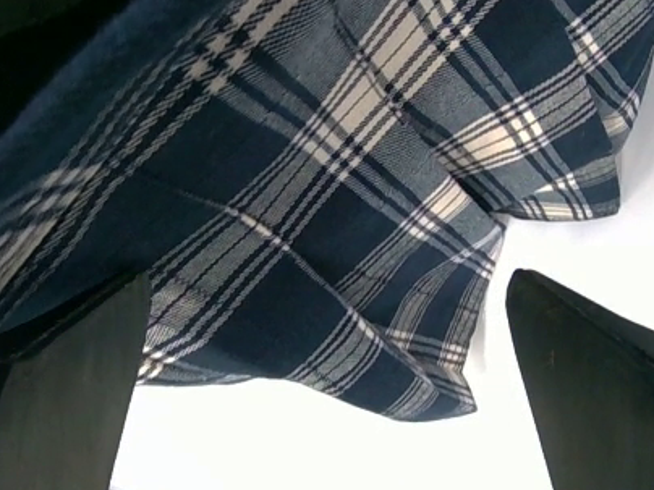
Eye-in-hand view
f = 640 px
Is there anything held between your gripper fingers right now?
No, the fingers are spread apart and nothing is gripped between them, though the left one is right by the plaid cloth.
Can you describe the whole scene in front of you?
A navy plaid cloth with cream and grey stripes fills much of the view, lying in folds over a plain white surface. Your two dark gripper fingers come in from the lower left and lower right. The upper left corner is in deep shadow.
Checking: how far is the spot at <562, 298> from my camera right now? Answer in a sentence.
The depth is 0.121 m.
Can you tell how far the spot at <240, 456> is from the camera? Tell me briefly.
Maybe 0.520 m.
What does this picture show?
It shows a crumpled piece of navy plaid fabric with cream and grey stripes on a white surface, seen between two dark gripper fingers.
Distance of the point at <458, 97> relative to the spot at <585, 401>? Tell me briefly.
Approximately 0.115 m.
